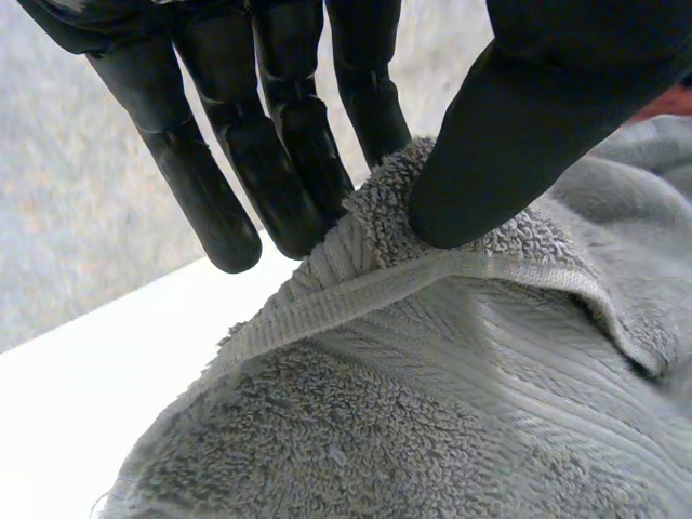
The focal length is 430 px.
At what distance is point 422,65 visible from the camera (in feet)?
2.573

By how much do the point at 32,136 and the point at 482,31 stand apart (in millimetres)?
791

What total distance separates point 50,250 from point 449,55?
74.8cm

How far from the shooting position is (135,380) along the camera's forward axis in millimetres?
461

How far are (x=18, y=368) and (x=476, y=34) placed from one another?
3.047 ft

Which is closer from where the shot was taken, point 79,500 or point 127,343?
point 79,500

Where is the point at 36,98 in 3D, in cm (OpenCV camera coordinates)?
(-39.0, -20.6, 52.8)

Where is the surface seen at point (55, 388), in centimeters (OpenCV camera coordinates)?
(-32.2, 13.9, 46.4)

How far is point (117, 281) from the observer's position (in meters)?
0.620

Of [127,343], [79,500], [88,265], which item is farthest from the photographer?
[88,265]

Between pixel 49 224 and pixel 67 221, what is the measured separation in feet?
0.071

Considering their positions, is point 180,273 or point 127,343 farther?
point 180,273

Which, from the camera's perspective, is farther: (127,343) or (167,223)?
(167,223)

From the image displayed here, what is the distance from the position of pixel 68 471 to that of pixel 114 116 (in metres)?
0.438

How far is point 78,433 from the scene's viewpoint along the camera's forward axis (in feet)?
1.355

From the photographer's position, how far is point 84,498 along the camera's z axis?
35.9 cm

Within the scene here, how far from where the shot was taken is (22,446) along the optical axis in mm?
409

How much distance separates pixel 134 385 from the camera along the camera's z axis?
0.455 metres

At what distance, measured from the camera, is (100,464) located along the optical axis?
0.384 m

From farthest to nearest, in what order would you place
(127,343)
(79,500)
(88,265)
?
(88,265) → (127,343) → (79,500)

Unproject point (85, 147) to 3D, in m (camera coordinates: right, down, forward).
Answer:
(-0.351, -0.155, 0.565)

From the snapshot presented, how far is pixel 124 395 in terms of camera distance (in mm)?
445

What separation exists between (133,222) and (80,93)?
179 mm
